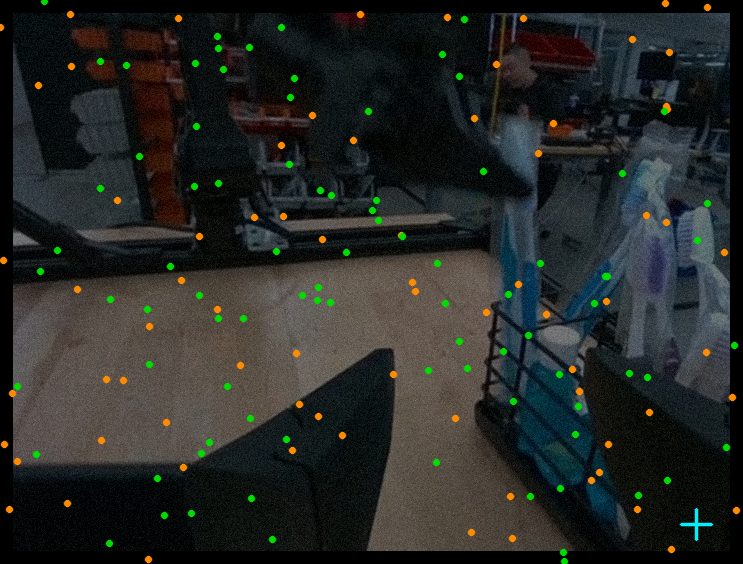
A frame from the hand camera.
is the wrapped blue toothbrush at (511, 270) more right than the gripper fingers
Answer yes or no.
yes
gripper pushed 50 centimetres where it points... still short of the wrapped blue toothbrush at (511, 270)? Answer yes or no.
no
